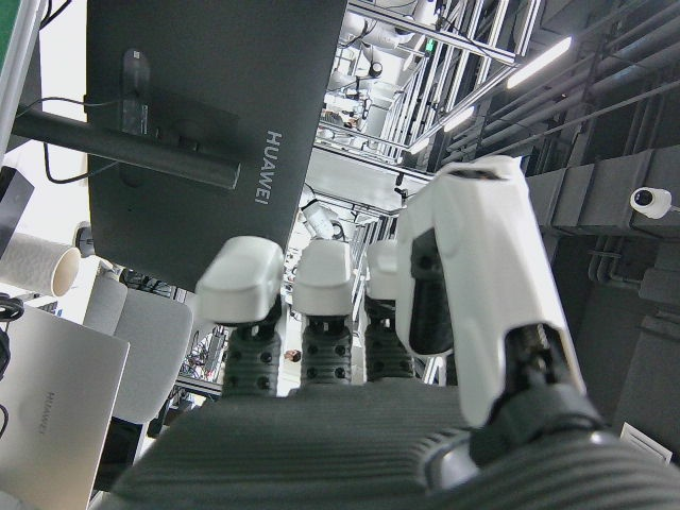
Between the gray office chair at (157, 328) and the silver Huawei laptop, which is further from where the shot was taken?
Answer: Probably the gray office chair.
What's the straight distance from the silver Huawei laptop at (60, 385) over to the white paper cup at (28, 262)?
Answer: 20.9 centimetres
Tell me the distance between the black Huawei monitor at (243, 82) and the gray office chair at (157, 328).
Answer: Somewhere around 137.5 centimetres.
